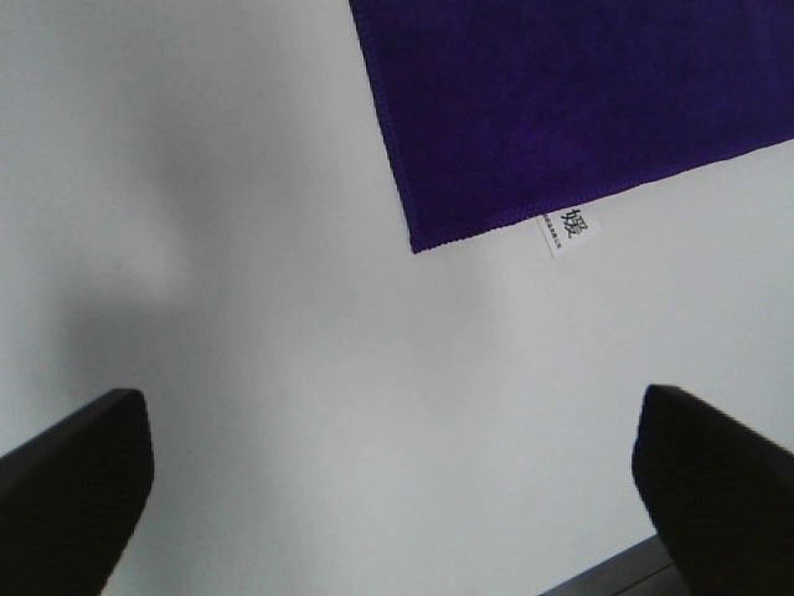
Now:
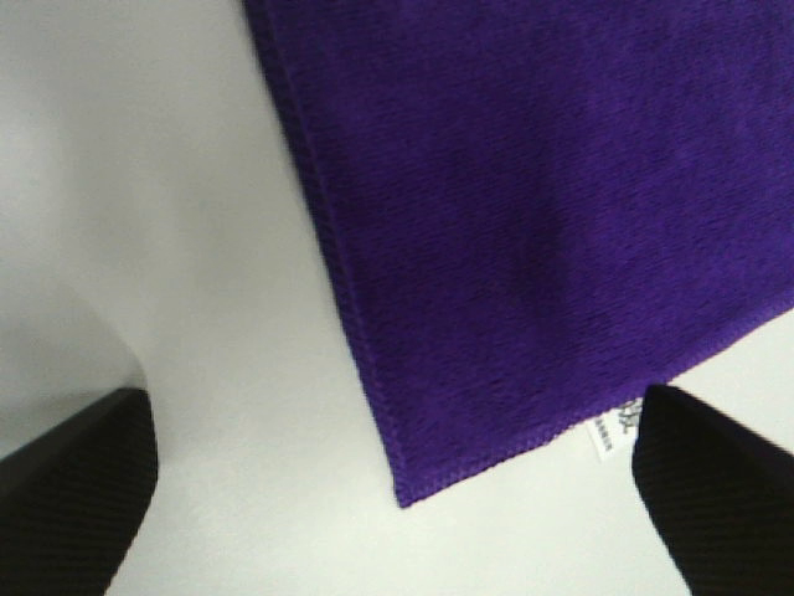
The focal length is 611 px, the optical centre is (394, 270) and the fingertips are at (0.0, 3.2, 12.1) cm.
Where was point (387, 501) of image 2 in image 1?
[405, 246]
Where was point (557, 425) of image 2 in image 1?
[517, 212]
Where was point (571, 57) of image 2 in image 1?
out of view
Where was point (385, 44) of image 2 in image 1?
out of view
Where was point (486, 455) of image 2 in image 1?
[471, 225]
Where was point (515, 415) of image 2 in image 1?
[489, 200]
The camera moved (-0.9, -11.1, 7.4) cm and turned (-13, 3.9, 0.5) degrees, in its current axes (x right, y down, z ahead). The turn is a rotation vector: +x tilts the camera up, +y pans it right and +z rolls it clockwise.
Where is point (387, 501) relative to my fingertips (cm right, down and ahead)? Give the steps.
In image 1: (405, 246)
Lens distortion: small
Without the rotation = (405, 246) rotated by (13, -3.9, -0.5) degrees = (362, 103)
Parallax in y = 103 - 501 = -398 px
Pixels from centre = 103 - 270 = -167 px
Depth = (focal length · move down - pixels from centre · move ahead) / parallax = (611 · (-11.1) - (-167) · 7.4) / (-398) = (-6782.1 - (-1235.8)) / (-398) = -5546.3 / (-398) = 13.9 cm
Right of the camera = (x - centre x) · depth / focal length = (387 - 394) · 13.9 / 611 = -0.2 cm
Down from the camera = (y - centre y) · depth / focal length = (501 - 270) · 13.9 / 611 = 5.3 cm
From the fingertips = (right, down, depth) - fingertips = (-0.2, 5.3, 13.9) - (0.0, 3.2, 12.1) = (-0.2, 2.1, 1.8) cm
Between the fingers? no
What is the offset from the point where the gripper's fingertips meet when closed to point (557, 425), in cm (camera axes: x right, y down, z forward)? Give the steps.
In image 1: (517, 212)
Lens distortion: small
Without the rotation = (517, 212) rotated by (13, -3.9, -0.5) degrees = (478, 67)
Parallax in y = 67 - 425 = -358 px
Pixels from centre = 67 - 270 = -203 px
Depth = (focal length · move down - pixels from centre · move ahead) / parallax = (611 · (-11.1) - (-203) · 7.4) / (-358) = (-6782.1 - (-1502.2)) / (-358) = -5279.9 / (-358) = 14.7 cm
Right of the camera = (x - centre x) · depth / focal length = (557 - 394) · 14.7 / 611 = 3.9 cm
Down from the camera = (y - centre y) · depth / focal length = (425 - 270) · 14.7 / 611 = 3.7 cm
From the fingertips = (right, down, depth) - fingertips = (3.9, 3.7, 14.7) - (0.0, 3.2, 12.1) = (3.9, 0.5, 2.6) cm
Between the fingers? no
